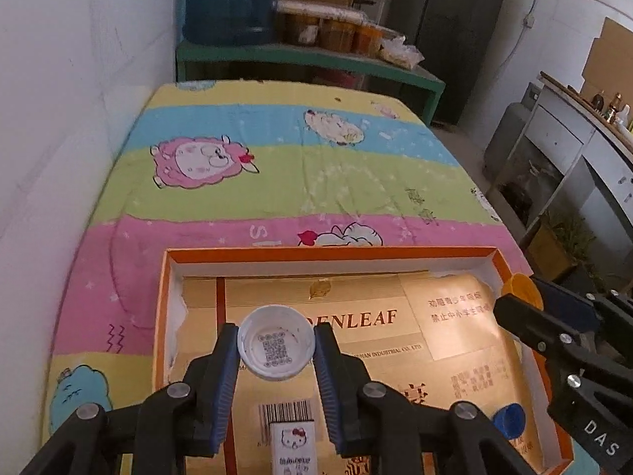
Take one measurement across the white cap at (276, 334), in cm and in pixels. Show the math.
Physical size ≈ 3.1 cm
Edge pixels: (276, 304), (276, 381)
Size in the image = 381 - 304 = 77 px
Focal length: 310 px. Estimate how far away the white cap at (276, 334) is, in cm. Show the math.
Depth = focal length * physical size / size in the image = 310 * 3.1 / 77 = 12.5 cm
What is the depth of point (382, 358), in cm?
19.5
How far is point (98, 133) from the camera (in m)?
0.27
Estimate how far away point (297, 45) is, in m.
0.73
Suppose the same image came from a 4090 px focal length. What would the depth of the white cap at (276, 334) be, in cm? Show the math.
Depth = focal length * physical size / size in the image = 4090 * 3.1 / 77 = 164.7 cm
